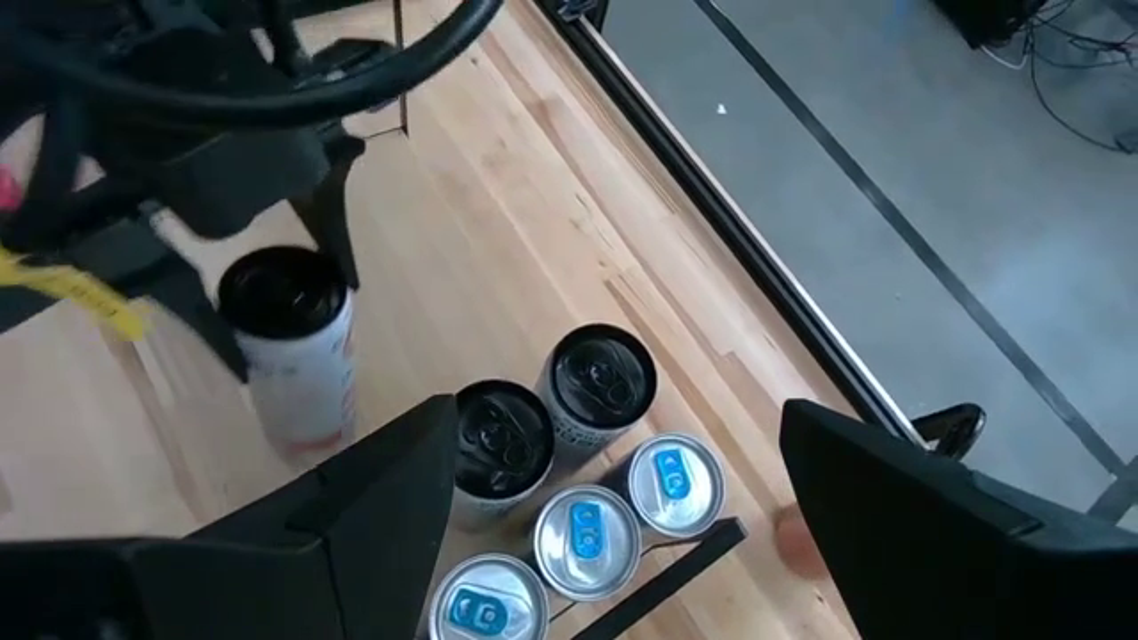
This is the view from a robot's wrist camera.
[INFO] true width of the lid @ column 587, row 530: 5 cm
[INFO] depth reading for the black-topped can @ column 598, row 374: 29 cm
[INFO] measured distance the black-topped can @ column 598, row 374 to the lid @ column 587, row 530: 7 cm
